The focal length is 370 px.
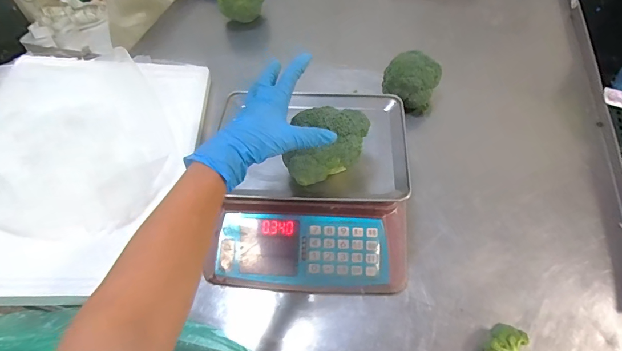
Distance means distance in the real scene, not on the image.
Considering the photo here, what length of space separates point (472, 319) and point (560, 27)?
2.754 feet

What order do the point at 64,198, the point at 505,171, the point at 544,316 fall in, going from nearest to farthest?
the point at 544,316
the point at 64,198
the point at 505,171

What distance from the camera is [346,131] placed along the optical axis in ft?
1.73

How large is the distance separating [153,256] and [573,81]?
2.995ft

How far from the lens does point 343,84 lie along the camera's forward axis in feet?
2.92

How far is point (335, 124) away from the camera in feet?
1.72

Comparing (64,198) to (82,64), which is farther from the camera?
(82,64)

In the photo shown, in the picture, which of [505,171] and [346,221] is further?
[505,171]

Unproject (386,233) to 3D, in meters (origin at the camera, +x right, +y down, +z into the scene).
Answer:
(0.116, 0.089, 0.576)

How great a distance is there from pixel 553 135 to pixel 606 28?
530mm

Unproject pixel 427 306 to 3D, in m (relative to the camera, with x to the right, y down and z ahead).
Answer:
(0.177, 0.198, 0.568)

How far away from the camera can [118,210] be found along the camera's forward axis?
654 millimetres

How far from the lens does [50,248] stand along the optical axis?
59.3 cm

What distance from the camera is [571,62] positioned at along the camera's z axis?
2.796 feet

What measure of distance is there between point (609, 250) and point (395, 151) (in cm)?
37.8

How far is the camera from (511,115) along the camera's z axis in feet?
2.56

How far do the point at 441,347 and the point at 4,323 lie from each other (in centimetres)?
61.4

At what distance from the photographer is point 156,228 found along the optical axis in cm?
32.3

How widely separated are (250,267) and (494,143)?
53.5cm

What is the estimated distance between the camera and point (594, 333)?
0.53 m

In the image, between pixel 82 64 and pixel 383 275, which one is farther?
pixel 82 64

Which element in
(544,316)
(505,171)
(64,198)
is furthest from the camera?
(505,171)

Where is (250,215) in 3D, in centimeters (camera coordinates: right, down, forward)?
(-9.6, 6.4, 59.6)
